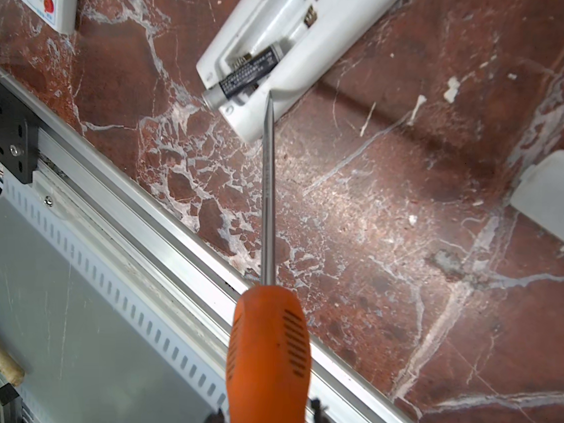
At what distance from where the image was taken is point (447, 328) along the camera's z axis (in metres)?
0.175

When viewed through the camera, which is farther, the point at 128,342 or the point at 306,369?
the point at 128,342

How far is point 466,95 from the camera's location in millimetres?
148

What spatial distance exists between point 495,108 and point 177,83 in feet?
0.561

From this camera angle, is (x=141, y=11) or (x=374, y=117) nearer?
(x=374, y=117)

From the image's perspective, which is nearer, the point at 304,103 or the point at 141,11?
the point at 304,103

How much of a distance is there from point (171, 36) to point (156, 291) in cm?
17.8

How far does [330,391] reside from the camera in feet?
0.720

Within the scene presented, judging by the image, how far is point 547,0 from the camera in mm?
131

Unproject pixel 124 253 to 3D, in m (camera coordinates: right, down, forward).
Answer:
(-0.137, 0.035, 0.283)

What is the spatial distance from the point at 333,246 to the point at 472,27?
110 mm

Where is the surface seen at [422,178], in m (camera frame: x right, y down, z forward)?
(0.065, -0.014, 0.163)

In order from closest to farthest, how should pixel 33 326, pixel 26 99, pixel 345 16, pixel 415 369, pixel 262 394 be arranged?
pixel 262 394 < pixel 345 16 < pixel 415 369 < pixel 26 99 < pixel 33 326

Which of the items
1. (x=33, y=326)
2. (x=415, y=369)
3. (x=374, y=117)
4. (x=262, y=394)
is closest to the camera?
(x=262, y=394)

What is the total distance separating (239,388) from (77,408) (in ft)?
1.594

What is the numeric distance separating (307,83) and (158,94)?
11.4 cm

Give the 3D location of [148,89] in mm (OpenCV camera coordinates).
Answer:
(-90, -75, 226)

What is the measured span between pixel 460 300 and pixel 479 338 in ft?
0.068

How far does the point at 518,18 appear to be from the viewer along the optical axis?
0.443 ft

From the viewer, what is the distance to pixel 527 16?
13.4cm

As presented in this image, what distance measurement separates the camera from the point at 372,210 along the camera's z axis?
0.582ft

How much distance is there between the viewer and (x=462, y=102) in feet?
0.488

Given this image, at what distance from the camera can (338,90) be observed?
171 millimetres
